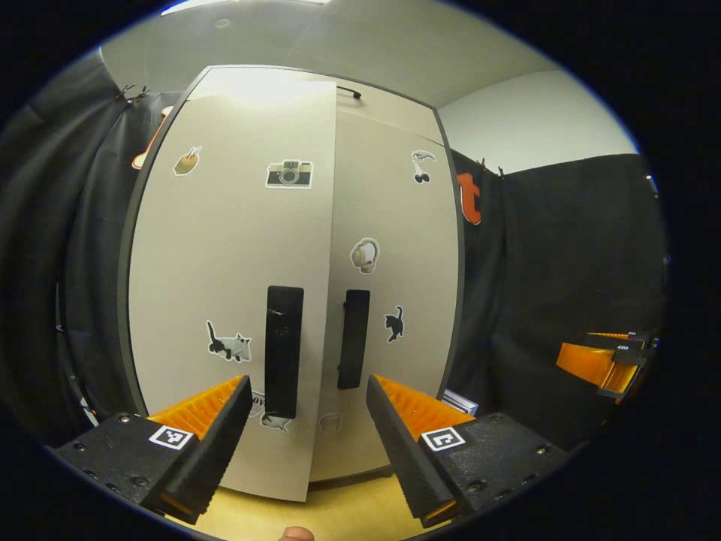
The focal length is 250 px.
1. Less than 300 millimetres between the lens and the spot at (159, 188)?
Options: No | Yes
Yes
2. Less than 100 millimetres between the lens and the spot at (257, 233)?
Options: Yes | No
No
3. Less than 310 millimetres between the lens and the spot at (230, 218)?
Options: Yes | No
Yes
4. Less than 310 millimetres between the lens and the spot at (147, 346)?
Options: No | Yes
Yes
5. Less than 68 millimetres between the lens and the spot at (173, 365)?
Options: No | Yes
No
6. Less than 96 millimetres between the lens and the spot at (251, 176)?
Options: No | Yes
No
